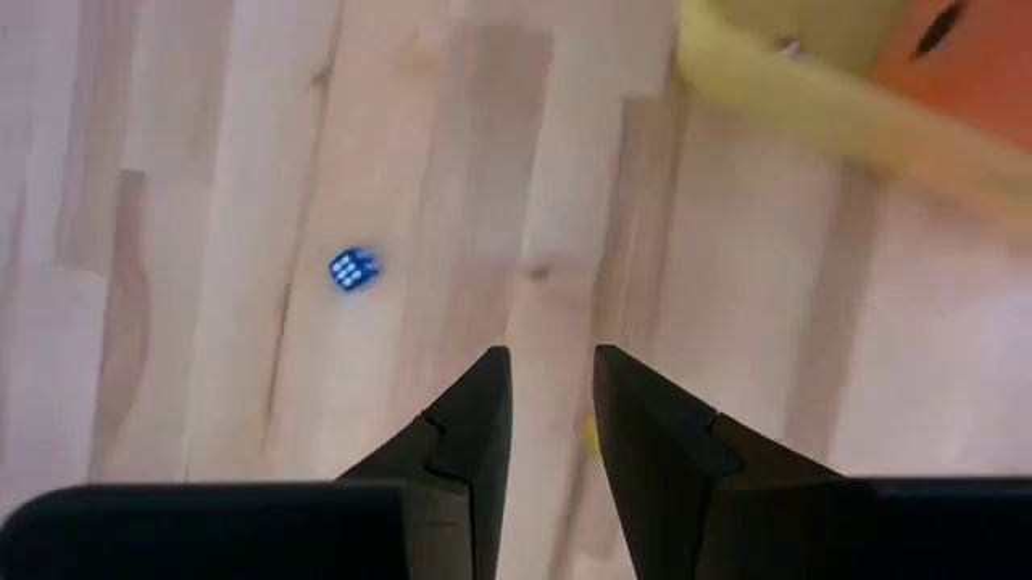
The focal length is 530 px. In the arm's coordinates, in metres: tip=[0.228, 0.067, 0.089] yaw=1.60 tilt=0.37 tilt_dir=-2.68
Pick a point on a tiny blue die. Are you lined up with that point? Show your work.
Tiny blue die: pixel (350, 268)
Spot straight below the gripper: (579, 330)
Gap right in the picture ≈ -0.086 m
Gap up in the picture ≈ 0.025 m
Picture right, in the arm's axes = (cos(yaw), sin(yaw)) = (cos(1.60), sin(1.60)) = (-0.029, 1.000)
Picture up, in the arm's axes = (-sin(yaw), cos(yaw)) = (-1.000, -0.029)
Move = gap right × picture right + gap up × picture up = -0.086 × (-0.029, 1.000) + 0.025 × (-1.000, -0.029) = (-0.023, -0.087) m
New position = tip + move = (0.228, 0.067) + (-0.023, -0.087) = (0.205, -0.020) m
Distance to move = √((-0.023)² + (-0.087)²) = 0.090 m
Lined up (within 0.02 m)? 0.090 ≥ 0.02, so no
